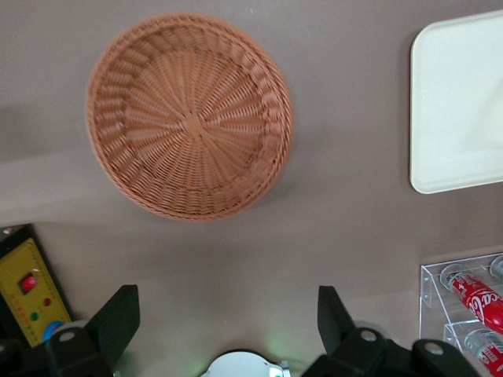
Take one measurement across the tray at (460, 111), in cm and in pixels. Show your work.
Actual span: about 26.7 cm
Opposite edges: (456, 19), (456, 188)
Span in the image = 188 - 19 = 169 px
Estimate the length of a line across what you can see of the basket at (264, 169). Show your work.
Actual span: about 28.8 cm
Opposite edges: (86, 117), (291, 117)
Span in the image = 291 - 86 = 205 px
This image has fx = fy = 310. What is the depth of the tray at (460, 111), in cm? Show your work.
Depth = focal length * actual span / span in the image = 310 * 26.7 / 169 = 49.0 cm
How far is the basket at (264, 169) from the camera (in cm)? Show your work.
Depth = focal length * actual span / span in the image = 310 * 28.8 / 205 = 43.6 cm
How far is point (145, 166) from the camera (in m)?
0.494
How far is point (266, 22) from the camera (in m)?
0.436
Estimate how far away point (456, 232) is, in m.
0.563
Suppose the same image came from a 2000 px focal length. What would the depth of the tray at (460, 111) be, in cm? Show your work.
Depth = focal length * actual span / span in the image = 2000 * 26.7 / 169 = 316.0 cm
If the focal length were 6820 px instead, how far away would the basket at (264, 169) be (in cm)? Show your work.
Depth = focal length * actual span / span in the image = 6820 * 28.8 / 205 = 958.1 cm
